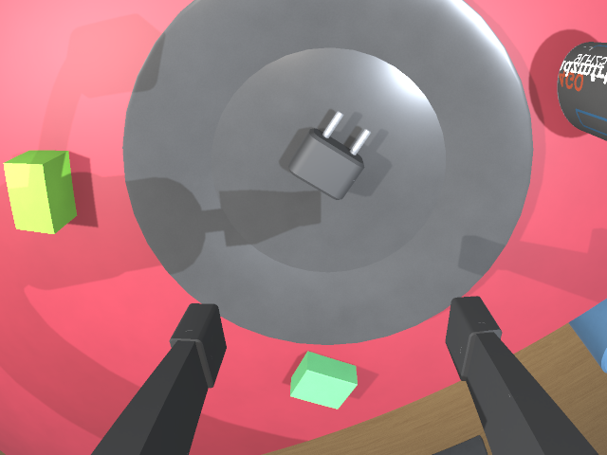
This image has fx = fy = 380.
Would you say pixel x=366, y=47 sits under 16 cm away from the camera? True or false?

False.

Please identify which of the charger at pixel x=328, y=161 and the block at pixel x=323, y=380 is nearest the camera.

The charger.

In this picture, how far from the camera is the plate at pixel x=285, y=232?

26.1 cm.

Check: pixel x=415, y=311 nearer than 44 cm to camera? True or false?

True.

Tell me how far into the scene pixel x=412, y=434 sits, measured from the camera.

178.2 cm.

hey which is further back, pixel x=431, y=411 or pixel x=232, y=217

Pixel x=431, y=411.

